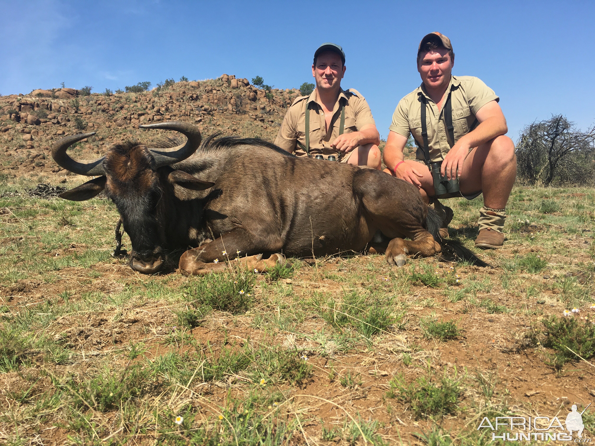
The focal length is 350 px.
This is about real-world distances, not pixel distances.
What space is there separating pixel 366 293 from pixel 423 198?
3189 mm

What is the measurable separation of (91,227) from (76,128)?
100 ft

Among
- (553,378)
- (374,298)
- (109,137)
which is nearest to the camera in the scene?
(553,378)

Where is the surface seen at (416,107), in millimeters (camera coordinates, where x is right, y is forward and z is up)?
(2012, 5984, 1947)

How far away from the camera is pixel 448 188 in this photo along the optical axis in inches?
212

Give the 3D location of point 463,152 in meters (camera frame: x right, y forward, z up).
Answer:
(2.13, 4.57, 0.91)

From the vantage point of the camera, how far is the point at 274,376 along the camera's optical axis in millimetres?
2115

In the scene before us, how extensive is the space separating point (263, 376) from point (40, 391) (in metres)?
1.27

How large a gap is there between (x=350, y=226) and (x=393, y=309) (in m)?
2.06

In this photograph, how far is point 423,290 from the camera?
11.8ft

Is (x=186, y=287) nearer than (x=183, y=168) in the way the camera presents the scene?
Yes

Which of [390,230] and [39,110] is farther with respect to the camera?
[39,110]

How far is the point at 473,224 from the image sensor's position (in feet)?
22.7

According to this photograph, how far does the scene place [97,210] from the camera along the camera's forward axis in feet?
26.2

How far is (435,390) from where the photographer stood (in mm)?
1885

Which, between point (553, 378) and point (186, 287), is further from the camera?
point (186, 287)

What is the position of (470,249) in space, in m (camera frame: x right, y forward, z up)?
(2.50, 5.14, -0.39)

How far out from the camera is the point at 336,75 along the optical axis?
7094 millimetres

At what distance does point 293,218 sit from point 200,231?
4.06 ft

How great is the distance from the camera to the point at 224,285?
10.3 feet

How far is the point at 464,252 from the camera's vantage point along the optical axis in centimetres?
478

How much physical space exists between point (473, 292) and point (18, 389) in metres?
3.58

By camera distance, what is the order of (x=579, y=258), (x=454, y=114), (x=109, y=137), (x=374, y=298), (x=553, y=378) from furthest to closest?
1. (x=109, y=137)
2. (x=454, y=114)
3. (x=579, y=258)
4. (x=374, y=298)
5. (x=553, y=378)
